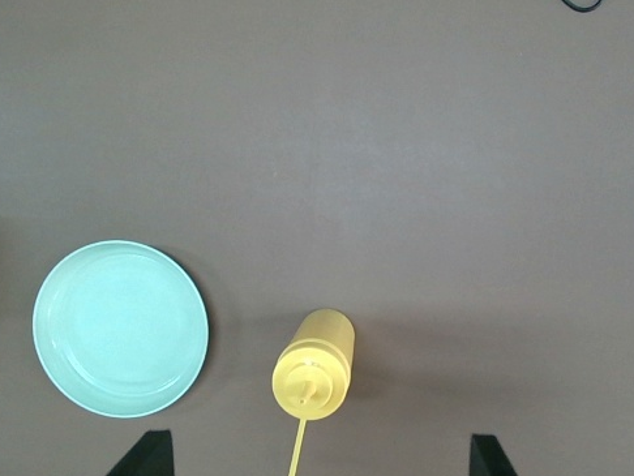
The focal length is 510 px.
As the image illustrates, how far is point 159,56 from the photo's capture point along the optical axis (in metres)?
0.583

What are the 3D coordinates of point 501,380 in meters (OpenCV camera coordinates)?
(0.204, 0.157, 0.536)

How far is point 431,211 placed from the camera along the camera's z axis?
21.43 inches

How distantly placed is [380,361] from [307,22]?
38.0 centimetres

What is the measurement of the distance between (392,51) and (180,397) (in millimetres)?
444

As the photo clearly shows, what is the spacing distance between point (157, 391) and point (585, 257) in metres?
0.501

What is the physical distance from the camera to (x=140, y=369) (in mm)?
589

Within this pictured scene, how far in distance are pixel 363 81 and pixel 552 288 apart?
305 mm

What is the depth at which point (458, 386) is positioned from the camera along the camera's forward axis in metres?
0.543

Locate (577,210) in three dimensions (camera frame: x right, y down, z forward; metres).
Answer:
(0.280, -0.030, 0.523)

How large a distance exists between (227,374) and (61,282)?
213 millimetres

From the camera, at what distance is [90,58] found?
23.39 inches

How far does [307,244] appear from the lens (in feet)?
1.851

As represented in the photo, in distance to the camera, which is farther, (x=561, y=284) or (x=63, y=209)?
(x=63, y=209)

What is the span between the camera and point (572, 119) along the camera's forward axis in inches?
20.55

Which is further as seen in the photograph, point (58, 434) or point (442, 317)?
point (58, 434)

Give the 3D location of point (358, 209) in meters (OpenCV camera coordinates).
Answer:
(0.046, -0.031, 0.555)

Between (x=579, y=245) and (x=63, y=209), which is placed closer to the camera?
(x=579, y=245)

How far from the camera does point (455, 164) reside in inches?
21.26

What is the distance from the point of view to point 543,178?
1.730 feet

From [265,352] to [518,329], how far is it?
0.283 meters
